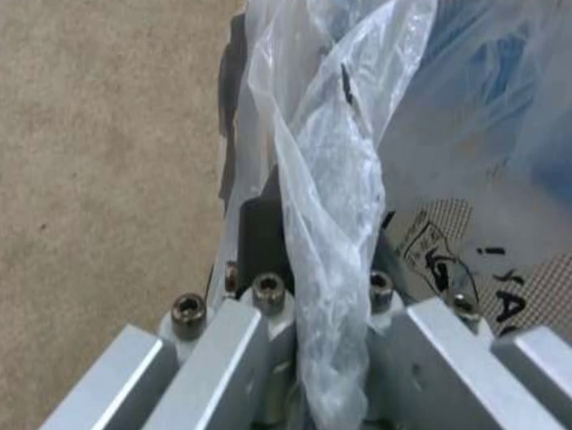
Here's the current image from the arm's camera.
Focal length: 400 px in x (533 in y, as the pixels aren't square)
the point at column 6, row 128 range from camera:
47.7 centimetres
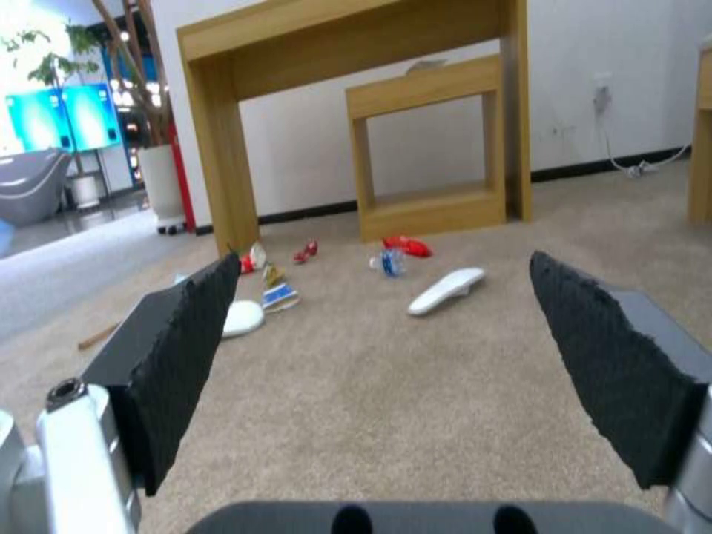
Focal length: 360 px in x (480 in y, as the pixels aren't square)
the point at column 222, row 472 range from camera:
56.8 centimetres
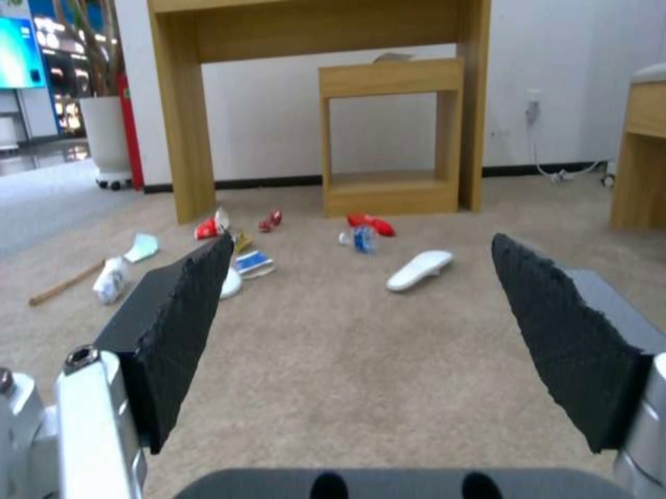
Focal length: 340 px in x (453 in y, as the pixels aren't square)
the point at column 552, row 62 range from camera:
181.4 centimetres
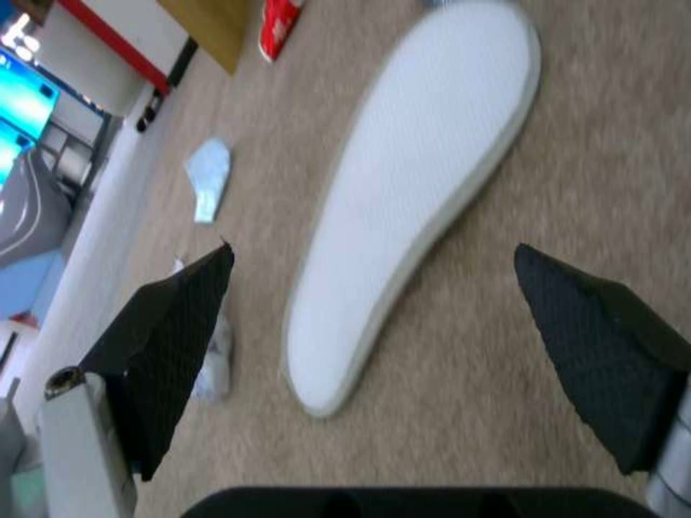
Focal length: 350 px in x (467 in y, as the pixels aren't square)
the point at column 106, row 57 range from camera:
156.0 centimetres
